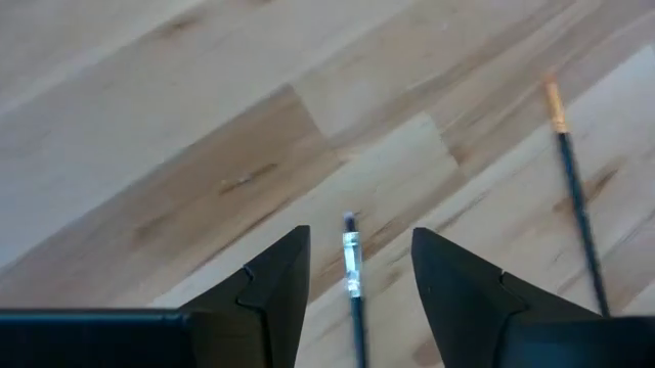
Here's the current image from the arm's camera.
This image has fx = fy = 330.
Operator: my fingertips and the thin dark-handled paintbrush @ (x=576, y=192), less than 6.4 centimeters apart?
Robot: No
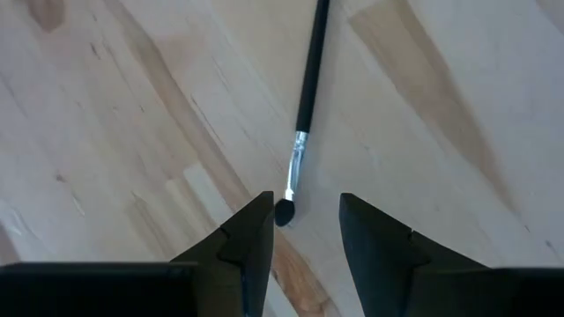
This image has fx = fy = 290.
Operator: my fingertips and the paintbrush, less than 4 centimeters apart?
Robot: Yes
